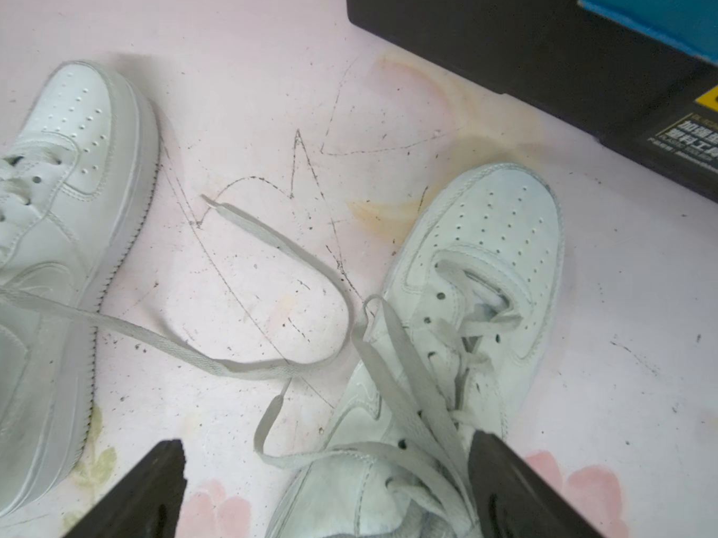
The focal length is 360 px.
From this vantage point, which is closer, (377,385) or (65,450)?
(377,385)

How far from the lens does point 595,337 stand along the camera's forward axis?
0.813 ft

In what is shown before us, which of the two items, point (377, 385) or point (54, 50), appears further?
point (54, 50)

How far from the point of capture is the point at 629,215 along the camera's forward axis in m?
0.26

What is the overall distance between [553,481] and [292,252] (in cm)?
21.3

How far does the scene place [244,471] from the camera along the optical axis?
9.27 inches

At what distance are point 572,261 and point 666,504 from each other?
0.468 feet

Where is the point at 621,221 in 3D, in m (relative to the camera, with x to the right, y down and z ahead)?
(0.174, -0.031, 0.256)

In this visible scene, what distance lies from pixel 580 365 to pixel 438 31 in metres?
0.22

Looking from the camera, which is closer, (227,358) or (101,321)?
(101,321)

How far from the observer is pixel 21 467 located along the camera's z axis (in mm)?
186

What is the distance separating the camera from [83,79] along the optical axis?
209mm

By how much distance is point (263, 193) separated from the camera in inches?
10.10

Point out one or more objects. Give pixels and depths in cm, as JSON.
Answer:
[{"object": "shoes", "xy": [41, 274], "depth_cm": 18.2}]

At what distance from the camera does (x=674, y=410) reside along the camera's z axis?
0.799 ft

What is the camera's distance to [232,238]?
0.25 metres

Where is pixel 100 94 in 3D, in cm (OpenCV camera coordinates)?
(-16.8, -10.6, 21.0)

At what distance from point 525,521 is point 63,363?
0.844ft
